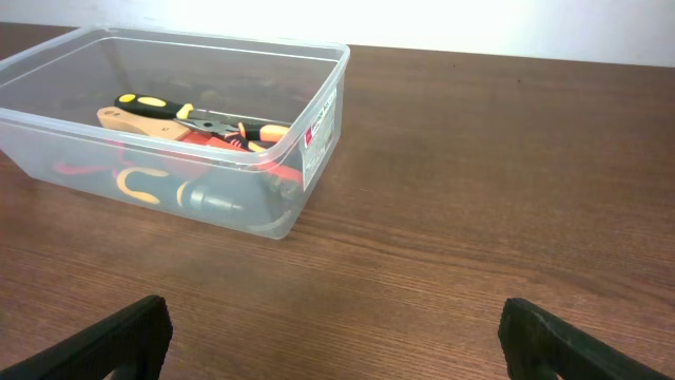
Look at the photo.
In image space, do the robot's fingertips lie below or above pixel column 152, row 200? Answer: The robot's fingertips appear below pixel column 152, row 200 in the picture.
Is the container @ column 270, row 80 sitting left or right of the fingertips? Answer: Confirmed: left.
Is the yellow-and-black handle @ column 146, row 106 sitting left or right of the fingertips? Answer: Confirmed: left.
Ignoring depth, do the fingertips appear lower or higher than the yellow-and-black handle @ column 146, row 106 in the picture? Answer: In the picture, the fingertips appear lower than the yellow-and-black handle @ column 146, row 106.
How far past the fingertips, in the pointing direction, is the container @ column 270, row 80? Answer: 32.2 cm along the approach axis.
